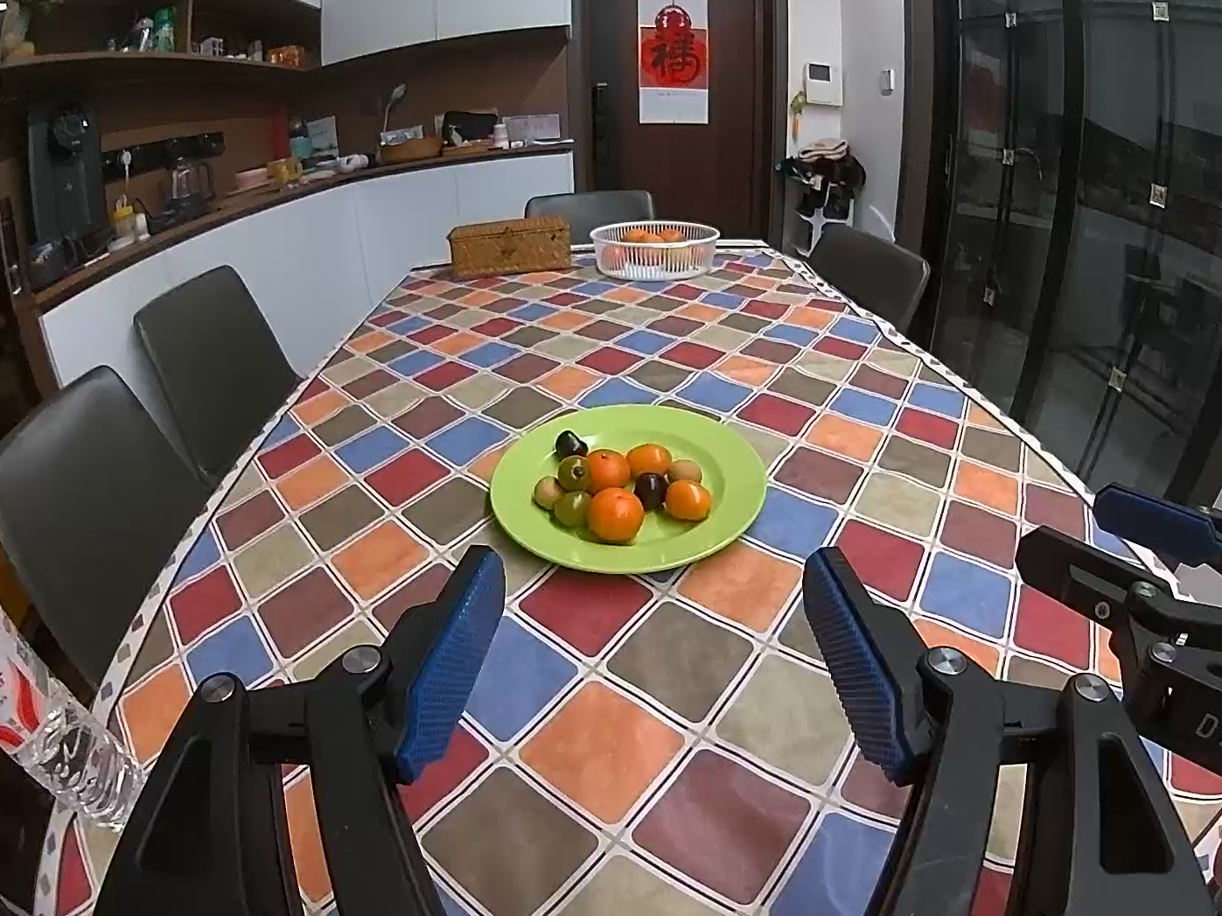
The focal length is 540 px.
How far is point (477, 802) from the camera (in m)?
0.209
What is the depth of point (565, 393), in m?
0.592
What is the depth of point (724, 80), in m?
2.179
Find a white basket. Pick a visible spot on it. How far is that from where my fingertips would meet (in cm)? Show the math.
Where the fingertips would meet: at (652, 556), depth ~ 13.1 cm
White basket: at (656, 251), depth ~ 95.9 cm
Ahead = object depth - fingertip depth = 95.9 - 13.1 = 82.8 cm
Right of the fingertips ~ 0.6 cm
Down from the fingertips ~ -33.8 cm
Total distance = sqrt(ahead**2 + right**2 + down**2) = sqrt(82.8**2 + 0.6**2 + (-33.8)**2) = 89.4 cm
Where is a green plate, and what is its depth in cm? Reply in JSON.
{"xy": [713, 465], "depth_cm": 45.3}
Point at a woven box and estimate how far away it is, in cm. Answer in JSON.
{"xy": [509, 245], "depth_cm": 102.8}
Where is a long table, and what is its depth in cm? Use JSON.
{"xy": [660, 697], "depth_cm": 27.2}
